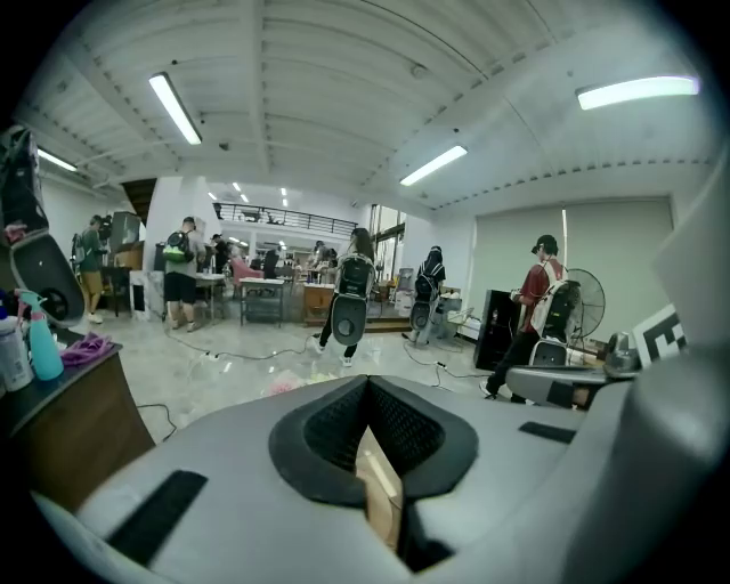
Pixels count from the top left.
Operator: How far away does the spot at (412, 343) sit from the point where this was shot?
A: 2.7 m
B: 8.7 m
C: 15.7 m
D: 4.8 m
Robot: A
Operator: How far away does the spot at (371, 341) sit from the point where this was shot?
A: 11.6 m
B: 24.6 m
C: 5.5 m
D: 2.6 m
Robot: D
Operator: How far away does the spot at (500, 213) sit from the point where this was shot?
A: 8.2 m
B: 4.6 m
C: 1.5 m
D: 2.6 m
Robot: D
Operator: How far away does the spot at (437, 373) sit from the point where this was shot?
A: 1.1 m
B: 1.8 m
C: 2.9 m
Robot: B
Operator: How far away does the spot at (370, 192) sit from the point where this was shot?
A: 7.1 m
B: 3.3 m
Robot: B
